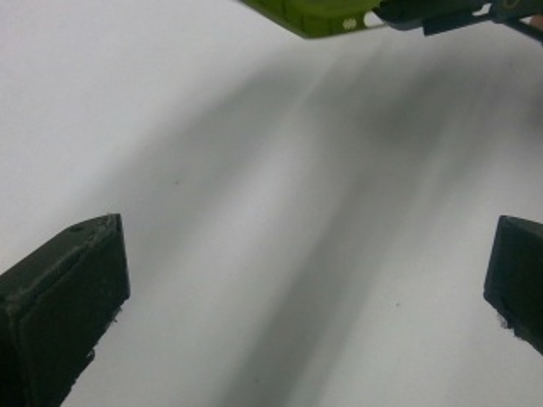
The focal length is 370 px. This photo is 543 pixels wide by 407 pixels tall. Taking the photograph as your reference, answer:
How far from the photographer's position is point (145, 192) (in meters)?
0.192

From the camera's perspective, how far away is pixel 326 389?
0.511ft

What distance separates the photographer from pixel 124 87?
0.730 feet

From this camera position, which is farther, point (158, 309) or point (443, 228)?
point (443, 228)

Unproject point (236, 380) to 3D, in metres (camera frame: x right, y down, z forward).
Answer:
(-0.015, 0.075, 0.156)

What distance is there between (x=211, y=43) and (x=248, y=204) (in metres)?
0.119

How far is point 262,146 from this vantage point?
0.680ft

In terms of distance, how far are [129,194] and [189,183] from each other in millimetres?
31

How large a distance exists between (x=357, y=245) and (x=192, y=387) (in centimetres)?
9.9

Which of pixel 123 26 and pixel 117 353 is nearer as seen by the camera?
pixel 117 353

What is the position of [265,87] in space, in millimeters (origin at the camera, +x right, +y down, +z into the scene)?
(-4, -71, 226)

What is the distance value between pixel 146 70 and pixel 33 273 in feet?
0.638

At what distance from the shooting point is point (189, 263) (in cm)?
17.7

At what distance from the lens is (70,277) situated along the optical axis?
0.067m

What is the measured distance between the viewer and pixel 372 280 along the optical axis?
0.176 metres

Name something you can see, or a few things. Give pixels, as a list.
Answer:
- case [313, 14]

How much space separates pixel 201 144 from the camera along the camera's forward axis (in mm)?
206

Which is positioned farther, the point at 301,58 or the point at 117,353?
the point at 301,58
